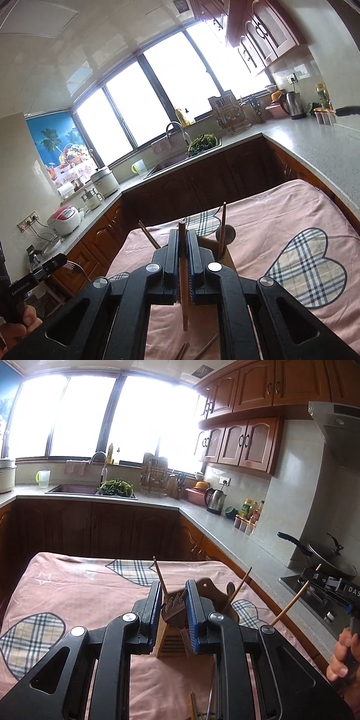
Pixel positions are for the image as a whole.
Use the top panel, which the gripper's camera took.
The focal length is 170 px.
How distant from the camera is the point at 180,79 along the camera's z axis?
6.021 feet

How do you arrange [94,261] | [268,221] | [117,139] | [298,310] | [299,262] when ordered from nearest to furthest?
1. [298,310]
2. [299,262]
3. [268,221]
4. [94,261]
5. [117,139]

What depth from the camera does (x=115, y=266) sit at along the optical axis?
1.904ft

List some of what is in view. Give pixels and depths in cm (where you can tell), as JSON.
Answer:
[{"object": "holder", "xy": [226, 255], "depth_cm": 26.3}, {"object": "single wooden chopstick", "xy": [183, 277]}]

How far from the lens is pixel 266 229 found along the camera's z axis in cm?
41.7

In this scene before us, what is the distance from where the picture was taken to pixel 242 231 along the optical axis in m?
0.468

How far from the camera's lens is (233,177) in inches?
54.48

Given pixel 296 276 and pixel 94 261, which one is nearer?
pixel 296 276

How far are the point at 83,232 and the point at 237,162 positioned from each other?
1.338m

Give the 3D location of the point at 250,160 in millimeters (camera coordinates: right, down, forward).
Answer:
(570, -162, 1286)

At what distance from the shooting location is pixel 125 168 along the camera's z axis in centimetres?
224.8

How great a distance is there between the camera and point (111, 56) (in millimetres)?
1552

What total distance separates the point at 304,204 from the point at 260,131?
0.952m

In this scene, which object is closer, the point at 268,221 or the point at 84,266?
the point at 268,221

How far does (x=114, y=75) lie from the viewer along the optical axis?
6.227 feet

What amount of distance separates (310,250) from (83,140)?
9.191 ft

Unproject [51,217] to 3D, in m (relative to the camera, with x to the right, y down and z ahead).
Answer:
(-1.142, 0.313, 1.169)

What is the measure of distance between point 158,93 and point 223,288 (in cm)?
221.9
